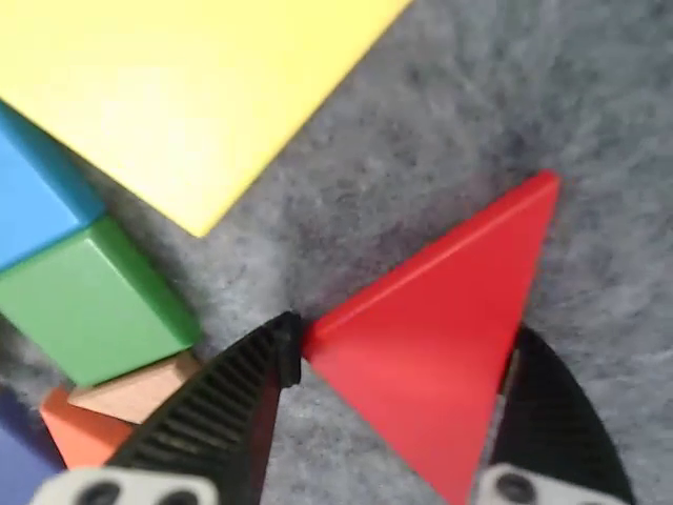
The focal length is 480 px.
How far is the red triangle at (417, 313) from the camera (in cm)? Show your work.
Physical size ≈ 3.6 cm
Edges: (356, 295), (512, 341)
Size in pixels = sqrt((512 - 356)^2 + (341 - 295)^2) = 163 px
Distance from the camera = focal length * physical size / size in pixels = 480 * 3.6 / 163 = 10.6 cm
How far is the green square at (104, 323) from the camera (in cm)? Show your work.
Physical size ≈ 3.5 cm
Edges: (46, 250), (139, 366)
Size in pixels = sqrt((139 - 46)^2 + (366 - 250)^2) = 149 px
Distance from the camera = focal length * physical size / size in pixels = 480 * 3.5 / 149 = 11.3 cm
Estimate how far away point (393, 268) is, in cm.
10.7
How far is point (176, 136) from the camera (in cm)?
9.3
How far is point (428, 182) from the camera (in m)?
0.096
